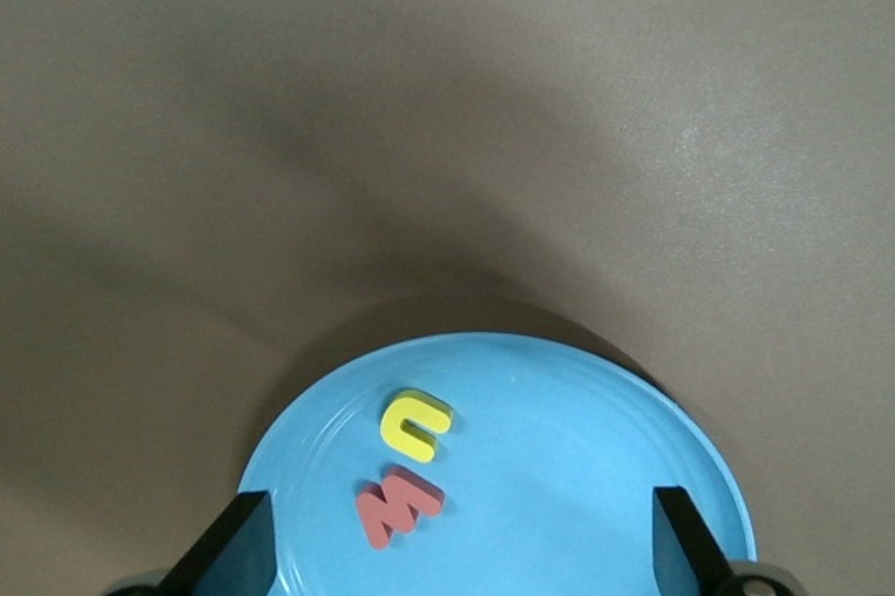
move to the red w-shaped letter at (x=391, y=505) in tool frame = left 34 mm / down 45 mm / forward 82 mm
Own-frame vertical fingertip shift toward the bright blue round plate at (x=530, y=566) = down
forward distance from the gripper tips along the gripper's axis to the bright blue round plate at (x=530, y=566) = 85 mm
the bright blue round plate at (x=530, y=566) side relative to gripper (left/right) = right
